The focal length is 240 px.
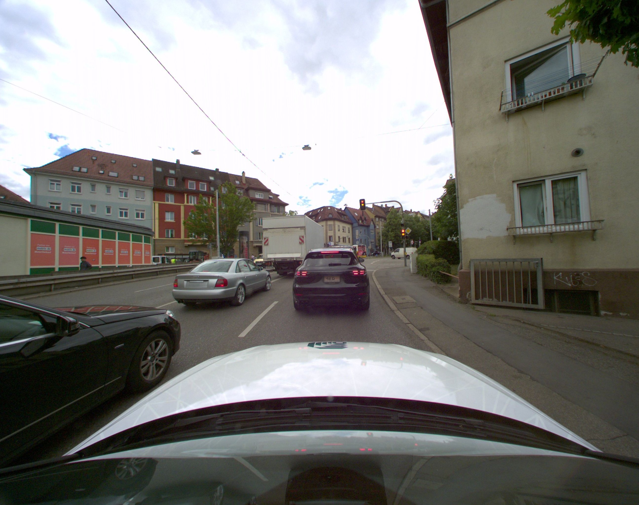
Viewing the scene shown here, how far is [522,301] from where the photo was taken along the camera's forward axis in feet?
18.6

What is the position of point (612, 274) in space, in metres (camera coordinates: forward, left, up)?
(4.78, -5.77, -0.45)

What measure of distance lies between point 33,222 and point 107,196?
36521 mm

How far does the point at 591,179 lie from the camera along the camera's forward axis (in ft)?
16.5

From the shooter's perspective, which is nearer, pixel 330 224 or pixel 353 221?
pixel 330 224

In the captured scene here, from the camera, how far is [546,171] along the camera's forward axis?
542 centimetres

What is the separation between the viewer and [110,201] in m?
39.4

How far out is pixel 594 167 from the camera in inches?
197

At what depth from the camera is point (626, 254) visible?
15.5 feet

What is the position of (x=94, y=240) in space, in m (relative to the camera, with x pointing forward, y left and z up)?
(14.06, 13.50, 0.60)

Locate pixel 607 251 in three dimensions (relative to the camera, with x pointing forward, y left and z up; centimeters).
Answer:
(488, -579, 0)

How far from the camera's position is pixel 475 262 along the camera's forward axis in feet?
20.3

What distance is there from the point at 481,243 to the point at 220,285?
22.6 ft

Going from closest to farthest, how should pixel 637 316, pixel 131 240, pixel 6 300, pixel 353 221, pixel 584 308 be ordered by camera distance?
pixel 6 300 < pixel 637 316 < pixel 584 308 < pixel 131 240 < pixel 353 221

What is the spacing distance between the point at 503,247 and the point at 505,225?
532mm

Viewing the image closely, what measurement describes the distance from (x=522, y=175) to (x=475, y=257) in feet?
7.06

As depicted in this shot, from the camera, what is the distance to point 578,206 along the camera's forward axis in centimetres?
517

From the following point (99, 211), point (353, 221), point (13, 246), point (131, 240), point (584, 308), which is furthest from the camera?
point (353, 221)

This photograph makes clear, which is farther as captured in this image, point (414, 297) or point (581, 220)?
point (414, 297)

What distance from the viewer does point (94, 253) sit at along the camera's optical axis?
14.0m

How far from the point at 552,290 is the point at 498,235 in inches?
63.9

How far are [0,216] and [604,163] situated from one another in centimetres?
1990

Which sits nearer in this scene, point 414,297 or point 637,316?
point 637,316
